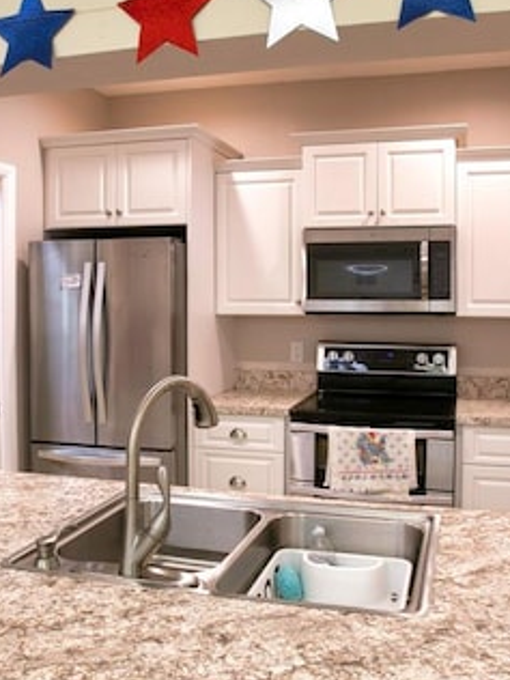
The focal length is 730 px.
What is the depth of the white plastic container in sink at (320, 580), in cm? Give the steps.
Edge pixels: (261, 572), (410, 588)
Actual size ≈ 31.7 cm
Size in pixels = sqrt((410 - 261)^2 + (588 - 572)^2) = 150 px
Distance = focal length * actual size / size in pixels = 730 * 31.7 / 150 = 154.3 cm
